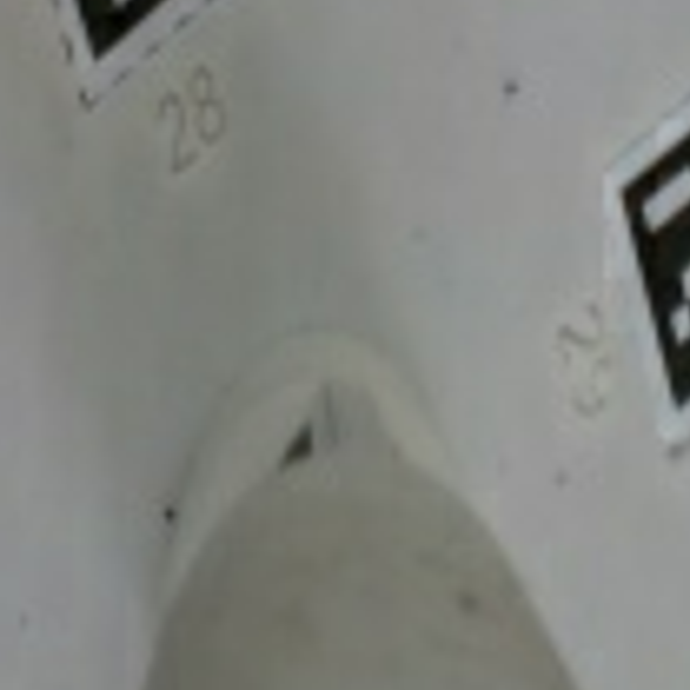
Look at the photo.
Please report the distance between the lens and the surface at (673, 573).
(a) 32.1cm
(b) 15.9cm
(b)
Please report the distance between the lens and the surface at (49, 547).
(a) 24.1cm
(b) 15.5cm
(b)
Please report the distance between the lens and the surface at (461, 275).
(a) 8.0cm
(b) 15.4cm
(b)
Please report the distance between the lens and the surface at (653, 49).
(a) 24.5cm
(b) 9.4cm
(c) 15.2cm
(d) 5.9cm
(c)
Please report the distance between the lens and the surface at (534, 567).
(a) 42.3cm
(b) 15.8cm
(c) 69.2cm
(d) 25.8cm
(b)
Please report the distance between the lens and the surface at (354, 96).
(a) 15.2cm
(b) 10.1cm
(a)
